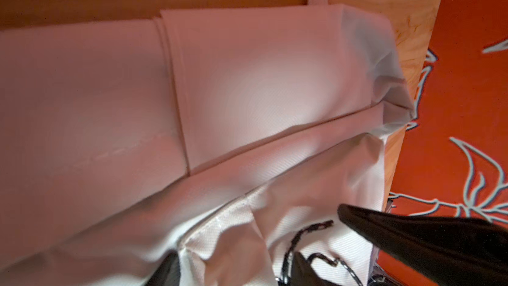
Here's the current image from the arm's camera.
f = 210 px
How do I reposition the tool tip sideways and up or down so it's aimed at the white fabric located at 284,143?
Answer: Right: 3 centimeters, then up: 4 centimeters.
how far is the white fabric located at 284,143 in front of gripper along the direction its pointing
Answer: 3 centimeters.
